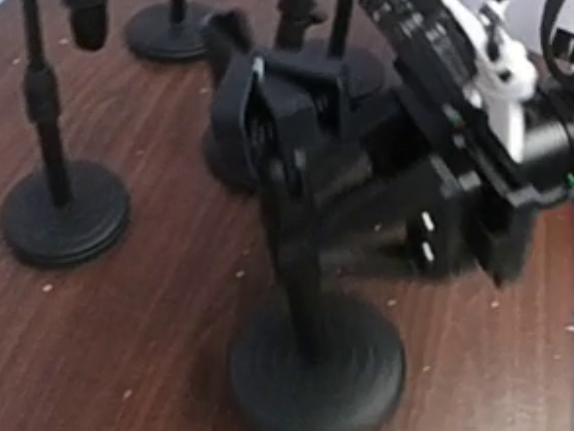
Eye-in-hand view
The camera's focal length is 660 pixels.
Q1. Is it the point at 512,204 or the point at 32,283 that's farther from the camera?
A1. For the point at 512,204 versus the point at 32,283, the deeper object is the point at 32,283.

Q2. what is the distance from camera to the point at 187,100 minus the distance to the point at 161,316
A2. Compared with the point at 161,316, the point at 187,100 is farther from the lens by 16.7 cm.

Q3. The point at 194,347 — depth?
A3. From the lens, the point at 194,347 is about 46.5 cm away.

